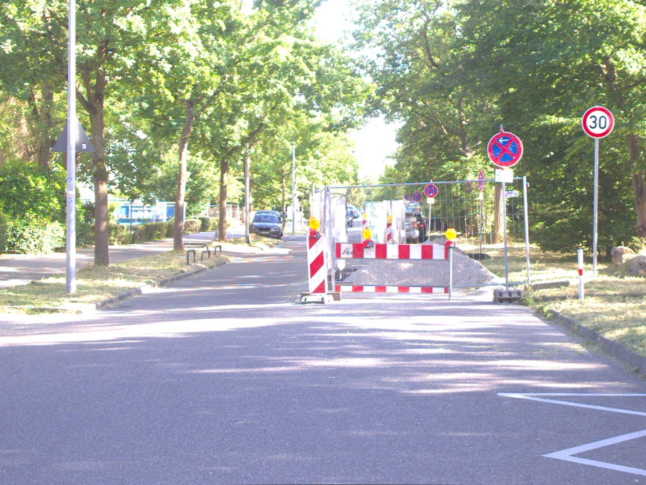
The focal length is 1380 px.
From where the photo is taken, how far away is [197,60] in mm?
30918

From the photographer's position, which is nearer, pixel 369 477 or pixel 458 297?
pixel 369 477

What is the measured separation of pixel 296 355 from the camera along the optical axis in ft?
48.9

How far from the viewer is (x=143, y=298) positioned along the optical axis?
89.3 feet

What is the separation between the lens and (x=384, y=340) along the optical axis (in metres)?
16.5

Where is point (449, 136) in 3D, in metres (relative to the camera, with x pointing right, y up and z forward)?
(7.01, 5.85, 76.50)

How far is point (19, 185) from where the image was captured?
47095 mm

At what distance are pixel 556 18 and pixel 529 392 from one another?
936 inches

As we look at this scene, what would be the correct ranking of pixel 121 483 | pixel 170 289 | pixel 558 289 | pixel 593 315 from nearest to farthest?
pixel 121 483
pixel 593 315
pixel 558 289
pixel 170 289

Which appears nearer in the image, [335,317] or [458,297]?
[335,317]

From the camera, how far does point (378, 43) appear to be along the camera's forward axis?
61937 mm

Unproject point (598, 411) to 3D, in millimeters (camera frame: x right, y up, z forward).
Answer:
(2132, -1298, 10704)

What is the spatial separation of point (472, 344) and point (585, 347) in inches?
50.7

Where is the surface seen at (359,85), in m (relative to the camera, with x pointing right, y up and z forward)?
(1.52, 6.56, 58.35)

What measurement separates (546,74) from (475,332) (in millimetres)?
14843

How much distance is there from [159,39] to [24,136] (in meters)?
19.2

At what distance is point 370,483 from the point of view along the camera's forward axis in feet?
26.0

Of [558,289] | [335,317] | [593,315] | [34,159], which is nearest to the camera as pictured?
[593,315]

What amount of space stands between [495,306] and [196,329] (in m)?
5.88

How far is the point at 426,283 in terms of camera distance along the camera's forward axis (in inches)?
1135

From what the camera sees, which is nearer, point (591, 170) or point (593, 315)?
point (593, 315)

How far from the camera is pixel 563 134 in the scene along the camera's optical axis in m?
34.8

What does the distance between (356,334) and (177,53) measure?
53.8 feet
